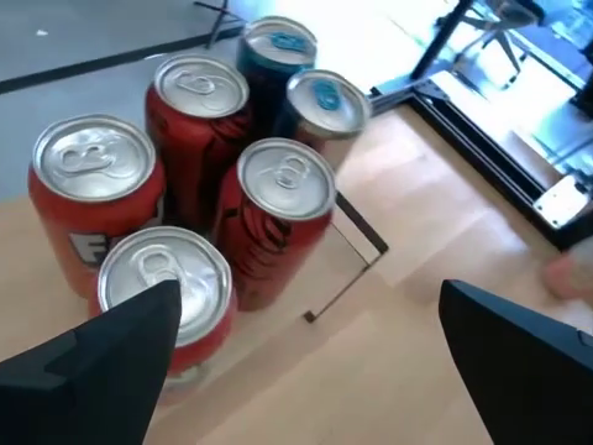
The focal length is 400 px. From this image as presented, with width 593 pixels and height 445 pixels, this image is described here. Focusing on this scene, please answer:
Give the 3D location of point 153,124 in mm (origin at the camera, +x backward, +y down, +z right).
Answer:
(-227, -57, -83)

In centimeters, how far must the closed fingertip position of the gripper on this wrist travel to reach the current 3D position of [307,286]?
21.4

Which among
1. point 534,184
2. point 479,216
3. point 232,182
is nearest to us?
point 232,182

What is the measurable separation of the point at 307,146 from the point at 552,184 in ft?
2.25

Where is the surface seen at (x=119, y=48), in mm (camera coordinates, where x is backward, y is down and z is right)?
(-1823, -817, -835)

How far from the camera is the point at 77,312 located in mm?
258

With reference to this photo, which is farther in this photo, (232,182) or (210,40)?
(210,40)

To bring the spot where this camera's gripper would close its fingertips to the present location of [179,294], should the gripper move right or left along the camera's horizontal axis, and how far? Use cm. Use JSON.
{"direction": "left", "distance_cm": 3.4}

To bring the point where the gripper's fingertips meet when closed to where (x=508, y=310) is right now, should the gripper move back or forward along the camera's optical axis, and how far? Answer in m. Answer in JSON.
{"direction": "back", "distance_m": 0.024}

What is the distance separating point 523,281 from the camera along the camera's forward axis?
1.995 ft

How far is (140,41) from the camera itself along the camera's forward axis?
74.64 inches

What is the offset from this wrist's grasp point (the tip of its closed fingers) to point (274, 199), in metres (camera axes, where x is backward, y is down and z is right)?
(-0.094, -0.032, -0.014)

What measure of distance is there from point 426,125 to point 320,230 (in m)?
0.60

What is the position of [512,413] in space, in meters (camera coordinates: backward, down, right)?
(-0.081, 0.038, 0.042)

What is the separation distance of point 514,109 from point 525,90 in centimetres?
27.1

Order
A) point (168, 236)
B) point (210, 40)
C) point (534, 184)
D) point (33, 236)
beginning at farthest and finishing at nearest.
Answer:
point (210, 40)
point (534, 184)
point (33, 236)
point (168, 236)

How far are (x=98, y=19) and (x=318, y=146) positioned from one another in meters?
2.15

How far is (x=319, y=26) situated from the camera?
2.47 m

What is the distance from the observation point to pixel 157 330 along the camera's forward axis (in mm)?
88

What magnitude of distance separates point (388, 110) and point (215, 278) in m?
0.64

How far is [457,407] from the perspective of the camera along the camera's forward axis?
47.0cm

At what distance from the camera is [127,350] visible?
0.07 meters

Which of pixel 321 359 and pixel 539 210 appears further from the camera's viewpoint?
pixel 539 210

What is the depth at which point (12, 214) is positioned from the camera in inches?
10.81

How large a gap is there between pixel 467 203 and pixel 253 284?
0.52 metres

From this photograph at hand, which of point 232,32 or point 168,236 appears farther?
point 232,32

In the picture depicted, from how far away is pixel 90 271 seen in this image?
213 millimetres
